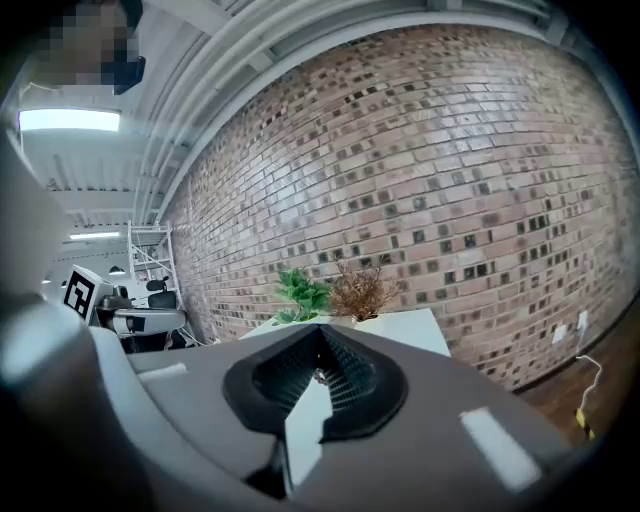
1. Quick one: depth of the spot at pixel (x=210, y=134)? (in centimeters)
Looks like 105.6 cm.
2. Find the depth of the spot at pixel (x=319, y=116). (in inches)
Approximately 24.0 in.
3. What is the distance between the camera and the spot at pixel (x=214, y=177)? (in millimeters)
Looks like 1034 mm.
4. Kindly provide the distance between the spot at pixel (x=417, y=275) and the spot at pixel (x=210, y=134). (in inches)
It comes to 78.3 in.
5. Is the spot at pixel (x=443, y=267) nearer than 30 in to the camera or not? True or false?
true
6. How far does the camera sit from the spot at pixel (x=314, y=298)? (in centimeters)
It's roughly 53.4 cm from the lens.
